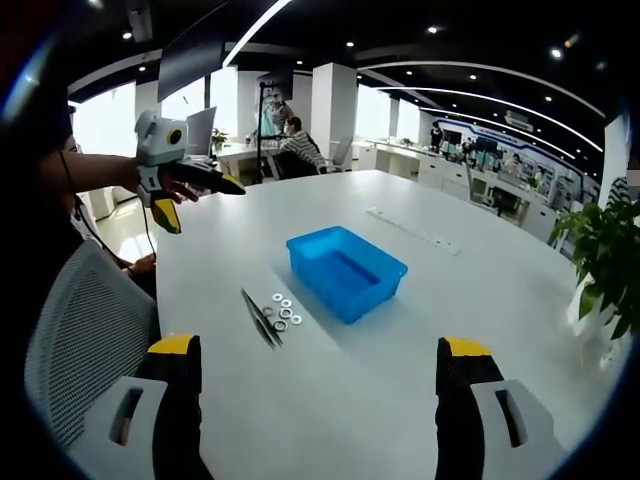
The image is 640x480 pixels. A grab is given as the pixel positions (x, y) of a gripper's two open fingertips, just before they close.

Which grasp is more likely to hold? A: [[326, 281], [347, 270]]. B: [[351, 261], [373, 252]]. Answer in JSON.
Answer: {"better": "B", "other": "misses"}

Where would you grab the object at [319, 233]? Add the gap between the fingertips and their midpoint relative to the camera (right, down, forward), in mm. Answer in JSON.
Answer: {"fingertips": [[358, 291], [374, 322]], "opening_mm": 58, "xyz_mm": [59, 81, 265]}

